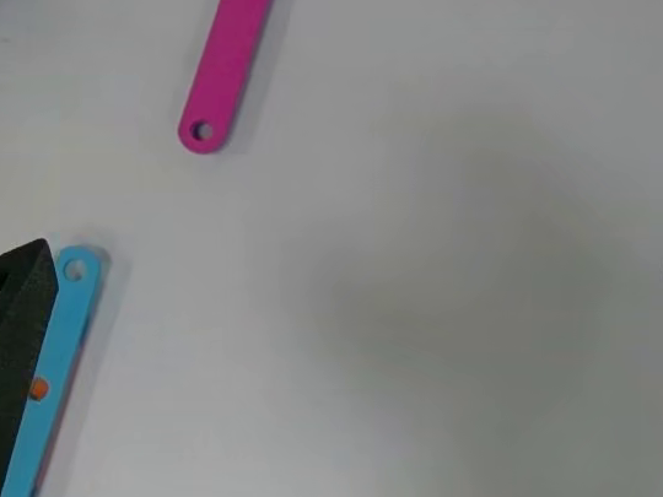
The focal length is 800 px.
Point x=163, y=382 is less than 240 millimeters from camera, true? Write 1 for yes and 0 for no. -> 0
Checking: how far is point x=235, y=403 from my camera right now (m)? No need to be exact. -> 0.32 meters or so.
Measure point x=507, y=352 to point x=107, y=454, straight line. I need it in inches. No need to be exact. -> That's roughly 7 inches.
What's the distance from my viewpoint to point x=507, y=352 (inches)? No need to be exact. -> 13 inches or so.
